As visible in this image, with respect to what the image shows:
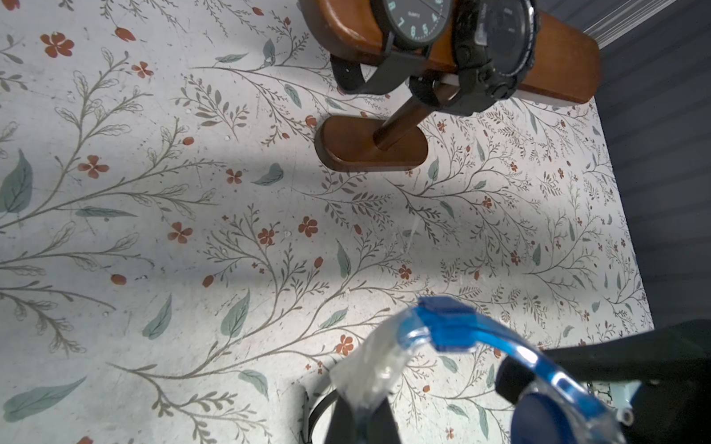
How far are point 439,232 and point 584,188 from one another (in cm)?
36.8

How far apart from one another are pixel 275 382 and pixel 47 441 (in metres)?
0.117

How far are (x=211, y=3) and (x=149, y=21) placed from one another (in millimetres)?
53

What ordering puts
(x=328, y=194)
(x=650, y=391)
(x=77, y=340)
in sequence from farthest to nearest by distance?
(x=328, y=194) > (x=77, y=340) > (x=650, y=391)

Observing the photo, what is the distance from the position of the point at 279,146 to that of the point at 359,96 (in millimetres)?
107

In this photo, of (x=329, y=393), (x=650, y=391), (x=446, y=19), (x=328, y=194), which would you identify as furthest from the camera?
(x=328, y=194)

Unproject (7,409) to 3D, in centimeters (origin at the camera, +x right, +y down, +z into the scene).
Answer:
(-17.4, 8.7, 14.7)

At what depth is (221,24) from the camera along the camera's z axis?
25.1 cm

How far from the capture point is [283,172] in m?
0.248

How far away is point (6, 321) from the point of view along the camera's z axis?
153 mm

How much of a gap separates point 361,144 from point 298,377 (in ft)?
0.613

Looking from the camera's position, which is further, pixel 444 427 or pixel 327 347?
pixel 444 427

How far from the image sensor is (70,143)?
0.183 meters

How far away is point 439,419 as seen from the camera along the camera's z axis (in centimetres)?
26.8

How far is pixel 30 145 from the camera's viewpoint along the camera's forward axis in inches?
6.84

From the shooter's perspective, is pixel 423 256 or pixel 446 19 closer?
pixel 446 19

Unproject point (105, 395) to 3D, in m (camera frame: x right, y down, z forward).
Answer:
(-0.140, 0.091, 0.165)

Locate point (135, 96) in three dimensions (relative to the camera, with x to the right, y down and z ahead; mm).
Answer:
(-152, -81, 207)

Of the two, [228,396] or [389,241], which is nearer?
[228,396]

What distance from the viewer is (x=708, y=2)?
1.789ft

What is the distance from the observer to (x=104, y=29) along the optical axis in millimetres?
207

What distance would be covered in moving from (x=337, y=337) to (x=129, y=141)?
0.198m

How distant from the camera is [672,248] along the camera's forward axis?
557 mm
